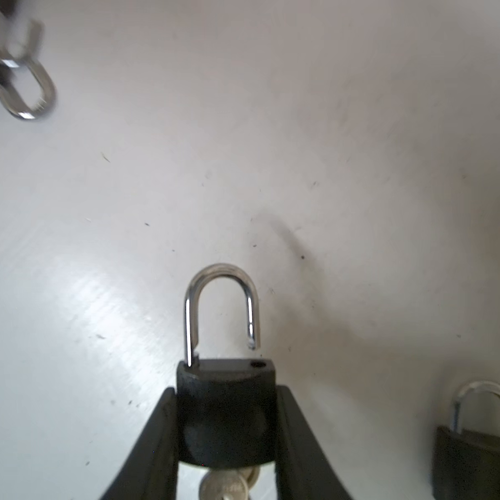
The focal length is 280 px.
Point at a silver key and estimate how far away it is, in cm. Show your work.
Position in the image: (224, 485)
Edges: (200, 485), (247, 485)
Apparent size = 247 - 200 = 47 px
Real size ≈ 1.4 cm
Depth = focal length * real size / apparent size = 280 * 1.4 / 47 = 8.3 cm
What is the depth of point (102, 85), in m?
0.160
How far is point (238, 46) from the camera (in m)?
0.154
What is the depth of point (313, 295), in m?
0.140
